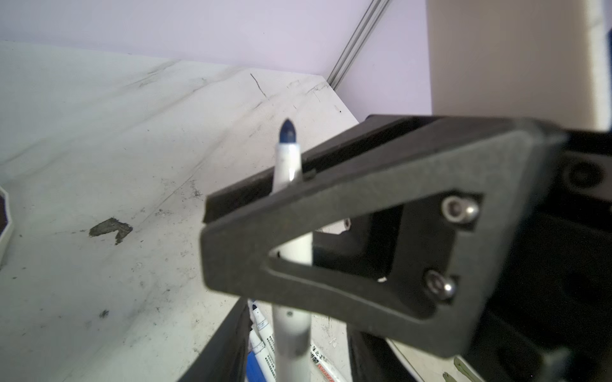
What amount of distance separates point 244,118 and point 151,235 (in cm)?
24.2

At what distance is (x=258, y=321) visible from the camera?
0.23 metres

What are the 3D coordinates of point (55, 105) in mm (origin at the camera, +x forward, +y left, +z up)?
(250, 286, 90)

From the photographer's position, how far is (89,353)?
6.61 inches

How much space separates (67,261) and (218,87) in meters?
0.33

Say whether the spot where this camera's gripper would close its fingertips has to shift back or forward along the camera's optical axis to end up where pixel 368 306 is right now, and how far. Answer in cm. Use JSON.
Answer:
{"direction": "back", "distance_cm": 3.6}

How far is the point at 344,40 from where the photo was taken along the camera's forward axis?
0.61m

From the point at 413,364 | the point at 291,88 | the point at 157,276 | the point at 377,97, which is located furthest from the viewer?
the point at 377,97

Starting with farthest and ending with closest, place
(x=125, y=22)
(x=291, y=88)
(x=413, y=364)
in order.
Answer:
(x=291, y=88) → (x=125, y=22) → (x=413, y=364)

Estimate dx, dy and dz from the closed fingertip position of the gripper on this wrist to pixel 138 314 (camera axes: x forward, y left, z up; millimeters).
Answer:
(97, 146, -55)

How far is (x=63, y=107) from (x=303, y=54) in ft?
1.58

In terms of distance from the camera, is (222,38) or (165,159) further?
(222,38)

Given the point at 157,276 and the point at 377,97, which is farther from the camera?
the point at 377,97

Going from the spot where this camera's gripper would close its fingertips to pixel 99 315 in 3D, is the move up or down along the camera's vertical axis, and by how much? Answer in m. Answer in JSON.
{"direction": "down", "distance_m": 0.051}

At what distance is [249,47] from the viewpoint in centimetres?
45.8

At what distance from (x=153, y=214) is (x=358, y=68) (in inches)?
25.24

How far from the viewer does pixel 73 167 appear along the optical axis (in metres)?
0.23

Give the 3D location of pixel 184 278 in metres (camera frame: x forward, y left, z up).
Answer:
(0.223, 0.121, -0.088)

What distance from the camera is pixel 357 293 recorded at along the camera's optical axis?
0.198ft

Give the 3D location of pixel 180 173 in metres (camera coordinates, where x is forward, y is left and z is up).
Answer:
(0.281, 0.157, 0.017)

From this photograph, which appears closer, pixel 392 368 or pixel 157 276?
pixel 392 368

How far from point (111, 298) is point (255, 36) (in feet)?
1.55

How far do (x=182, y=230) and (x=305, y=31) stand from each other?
1.632 ft

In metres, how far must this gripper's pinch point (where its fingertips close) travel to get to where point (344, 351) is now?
0.22

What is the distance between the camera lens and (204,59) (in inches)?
16.57

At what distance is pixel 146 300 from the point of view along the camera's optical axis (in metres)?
0.20

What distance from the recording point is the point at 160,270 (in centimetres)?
21.7
